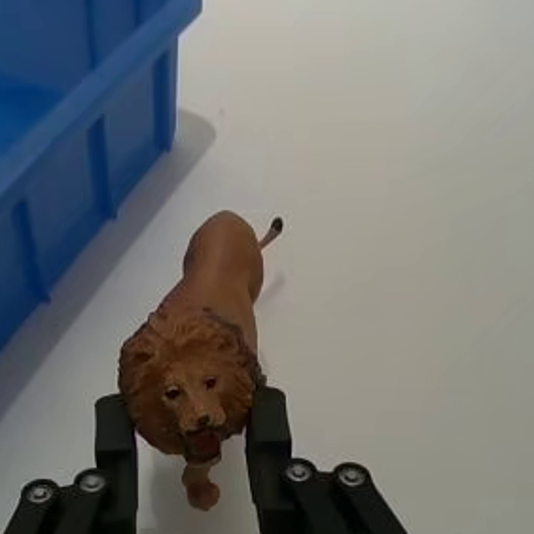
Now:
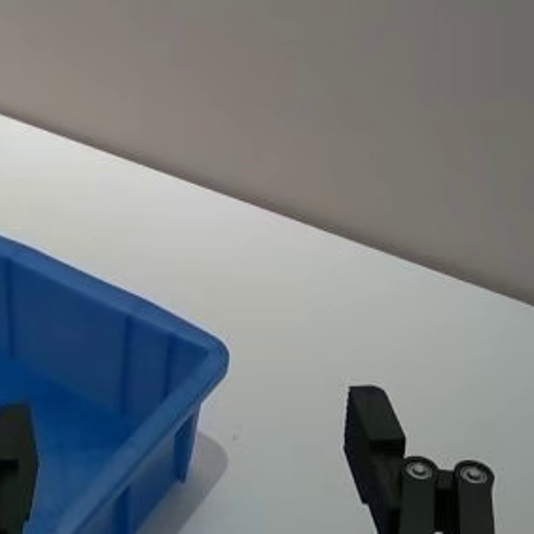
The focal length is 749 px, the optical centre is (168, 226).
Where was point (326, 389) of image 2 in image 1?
[318, 60]
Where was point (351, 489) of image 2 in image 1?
[351, 145]
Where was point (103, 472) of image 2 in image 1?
[65, 103]
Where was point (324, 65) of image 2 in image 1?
out of view
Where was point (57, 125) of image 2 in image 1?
out of view
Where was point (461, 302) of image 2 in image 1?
out of view
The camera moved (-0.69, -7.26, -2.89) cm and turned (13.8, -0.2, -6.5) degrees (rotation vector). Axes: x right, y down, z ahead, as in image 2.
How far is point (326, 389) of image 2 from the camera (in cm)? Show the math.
In image 1: (318, 60)
Lens distortion: small
With the camera's turn undone = (318, 60) rotated by (-13.8, 0.2, 6.5) degrees = (325, 260)
Disparity in y = 260 - 389 = -129 px
Pixels from centre = 260 - 226 = 34 px
Depth = (focal length * move down - pixels from centre * move ahead) / disparity = (749 * (-7.26) - 34 * (-2.89)) / (-129) = (-5437.74 - (-98.26)) / (-129) = -5339.48 / (-129) = 41.4 cm
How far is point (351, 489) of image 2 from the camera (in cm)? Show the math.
In image 1: (351, 145)
Lens distortion: small
With the camera's turn undone = (351, 145) rotated by (-13.8, 0.2, 6.5) degrees = (353, 348)
Disparity in y = 348 - 489 = -141 px
Pixels from centre = 348 - 226 = 122 px
Depth = (focal length * move down - pixels from centre * move ahead) / disparity = (749 * (-7.26) - 122 * (-2.89)) / (-141) = (-5437.74 - (-352.58)) / (-141) = -5085.16 / (-141) = 36.1 cm
